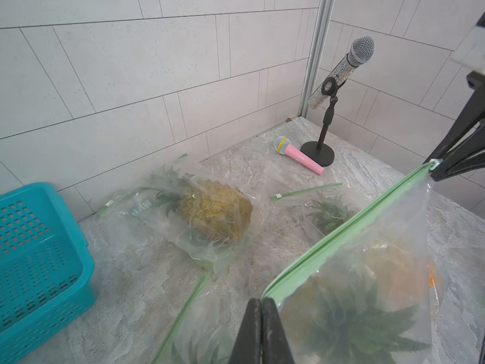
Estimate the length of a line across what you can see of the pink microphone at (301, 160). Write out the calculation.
Real span ≈ 16.7 cm
Edges: (275, 140), (318, 174)
Apparent span = √((318 − 275)² + (174 − 140)²) = 55 px
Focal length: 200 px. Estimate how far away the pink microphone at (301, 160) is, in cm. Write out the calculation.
Depth = focal length × real span ÷ apparent span = 200 × 16.7 ÷ 55 = 60.7 cm
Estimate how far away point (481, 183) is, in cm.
56.3
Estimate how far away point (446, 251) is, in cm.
47.1
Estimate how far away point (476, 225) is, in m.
0.529
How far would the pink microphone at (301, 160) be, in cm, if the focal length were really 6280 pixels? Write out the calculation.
Depth = focal length × real span ÷ apparent span = 6280 × 16.7 ÷ 55 = 1906.8 cm
